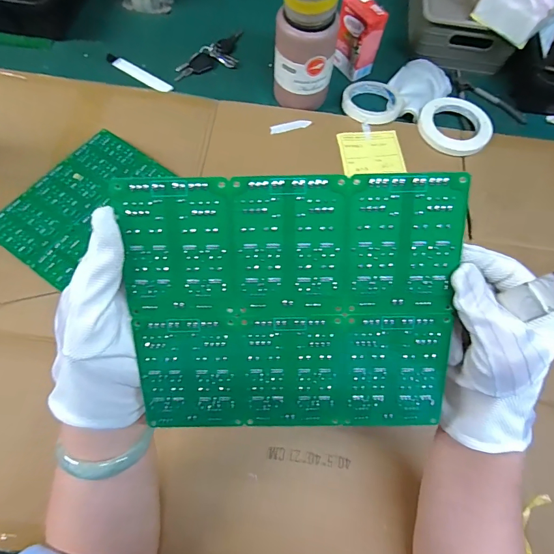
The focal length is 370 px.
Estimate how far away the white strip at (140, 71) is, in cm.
63.3
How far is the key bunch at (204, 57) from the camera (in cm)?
65.5
